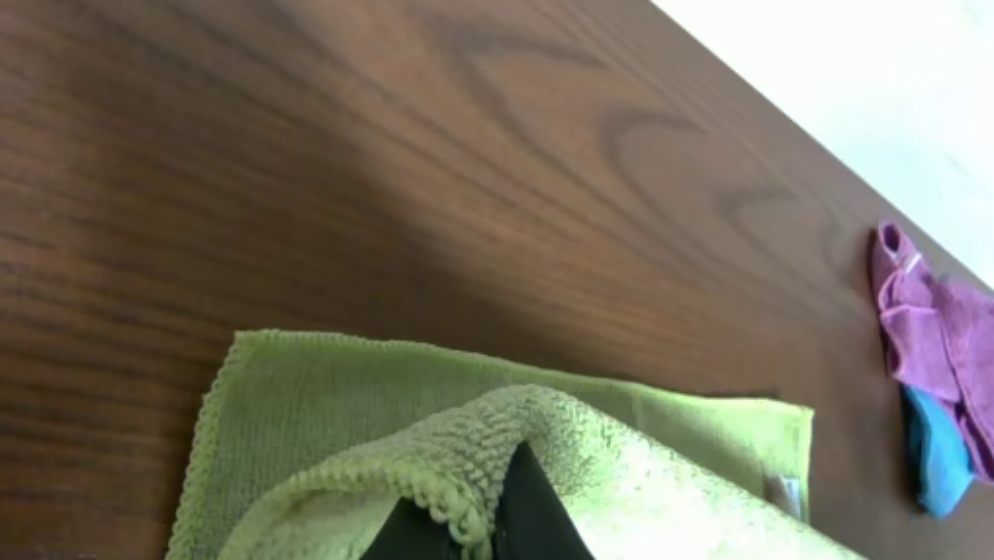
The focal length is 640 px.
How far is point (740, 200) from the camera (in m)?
0.369
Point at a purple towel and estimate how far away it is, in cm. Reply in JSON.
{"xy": [961, 345], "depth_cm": 49.4}
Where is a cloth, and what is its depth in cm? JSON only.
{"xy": [938, 453], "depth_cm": 44.6}
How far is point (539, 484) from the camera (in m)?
0.074
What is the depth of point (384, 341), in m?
0.185
